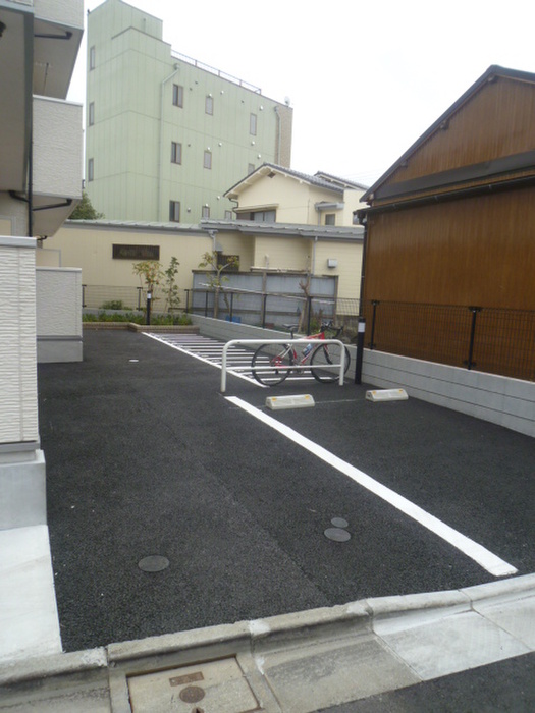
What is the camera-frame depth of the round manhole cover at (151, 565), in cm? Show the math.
Edge pixels: (137, 565), (169, 563)
True size parallel to the image plane ~ 16.7 cm
Size in the image = sqrt((169 - 137)**2 + (565 - 563)**2) = 32 px
Focal length ~ 490 px
Depth = focal length * true size / size in the image = 490 * 16.7 / 32 = 255.7 cm
